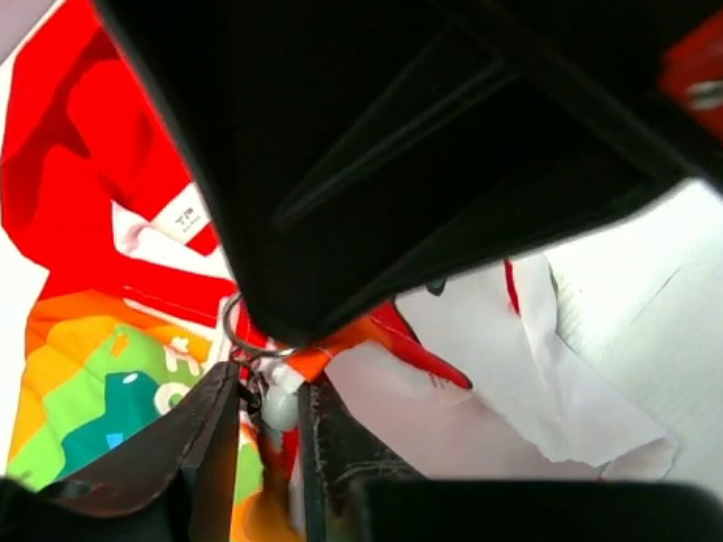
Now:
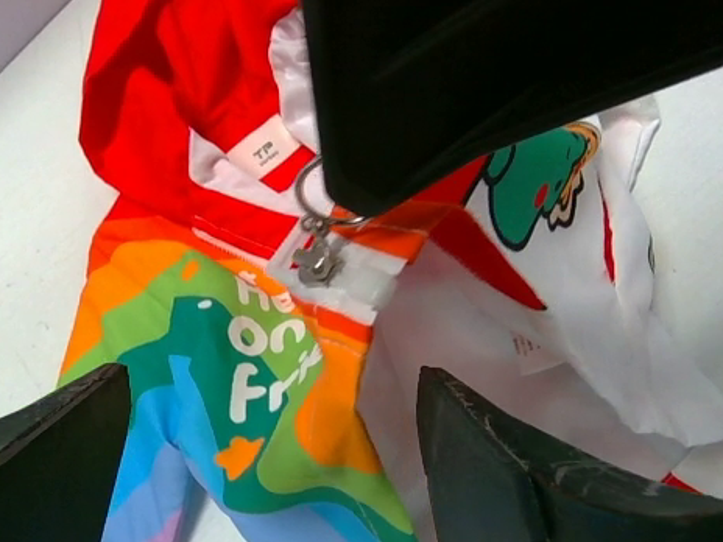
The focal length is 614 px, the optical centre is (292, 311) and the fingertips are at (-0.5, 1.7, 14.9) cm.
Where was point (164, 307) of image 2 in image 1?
[101, 383]
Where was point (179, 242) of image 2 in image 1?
[110, 316]
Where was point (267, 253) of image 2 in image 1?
[197, 317]
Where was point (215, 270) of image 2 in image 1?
[144, 342]
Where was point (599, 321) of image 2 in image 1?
[512, 350]
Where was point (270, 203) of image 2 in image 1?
[197, 267]
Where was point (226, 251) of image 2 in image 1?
[157, 318]
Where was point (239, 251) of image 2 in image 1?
[169, 317]
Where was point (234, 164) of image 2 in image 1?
[158, 231]
